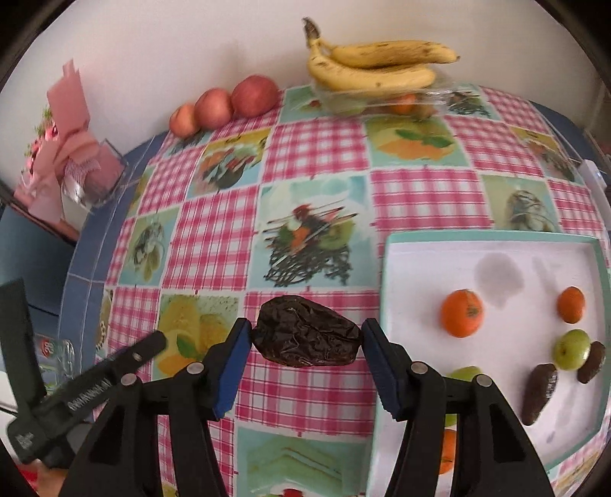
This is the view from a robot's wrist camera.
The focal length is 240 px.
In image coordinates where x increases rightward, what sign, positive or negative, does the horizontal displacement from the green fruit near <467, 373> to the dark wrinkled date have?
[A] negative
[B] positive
A
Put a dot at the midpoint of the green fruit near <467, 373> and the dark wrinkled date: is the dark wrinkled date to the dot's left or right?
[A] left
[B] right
A
